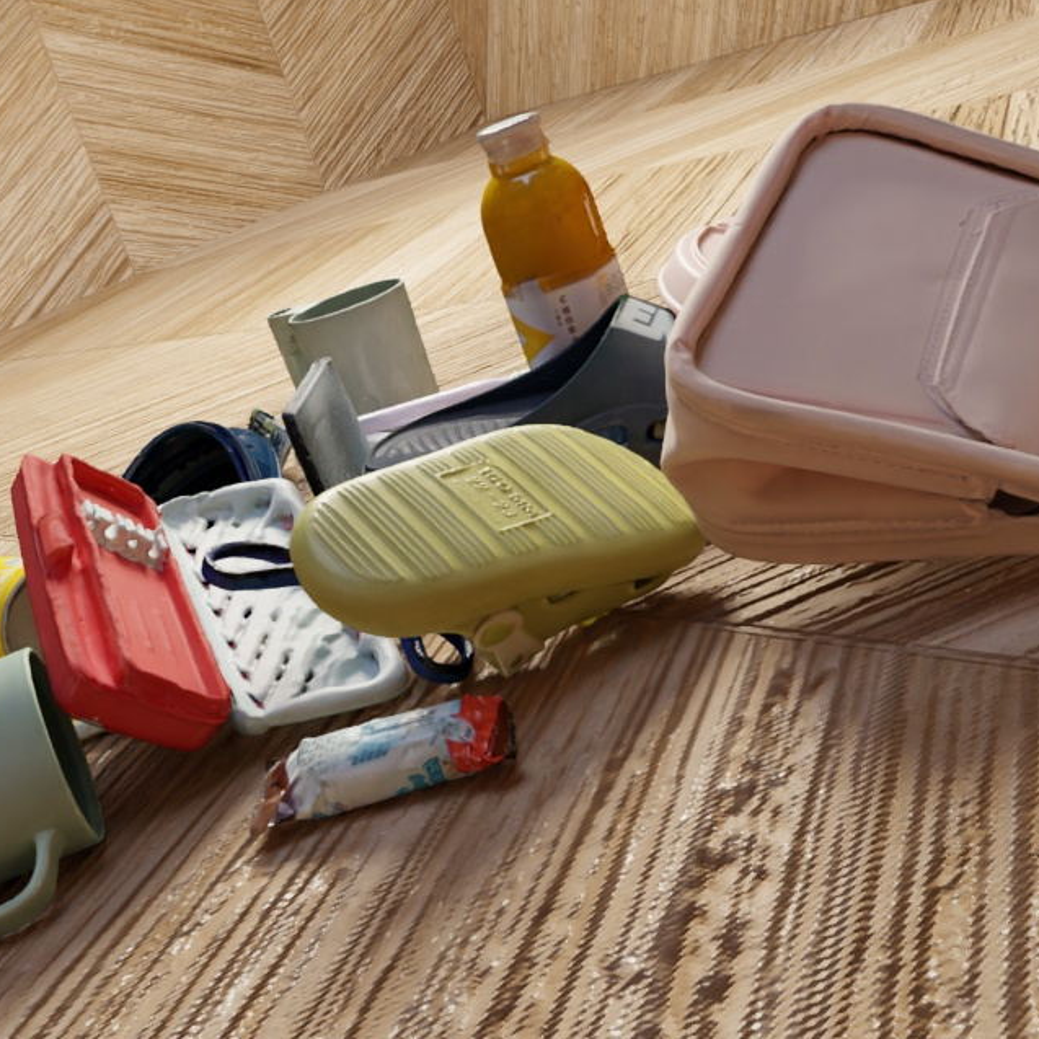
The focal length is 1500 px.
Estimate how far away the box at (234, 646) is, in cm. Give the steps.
Opposite edges: (39, 641), (397, 644)
Real size ≈ 16.5 cm
Apparent size = sqrt((397 - 39)^2 + (644 - 641)^2) = 358 px
Depth = focal length * real size / apparent size = 1500 * 16.5 / 358 = 69.1 cm
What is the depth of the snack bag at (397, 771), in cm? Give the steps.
Opposite edges: (262, 797), (514, 723)
Real size ≈ 9.7 cm
Apparent size = sqrt((514 - 262)^2 + (797 - 723)^2) = 263 px
Depth = focal length * real size / apparent size = 1500 * 9.7 / 263 = 55.3 cm
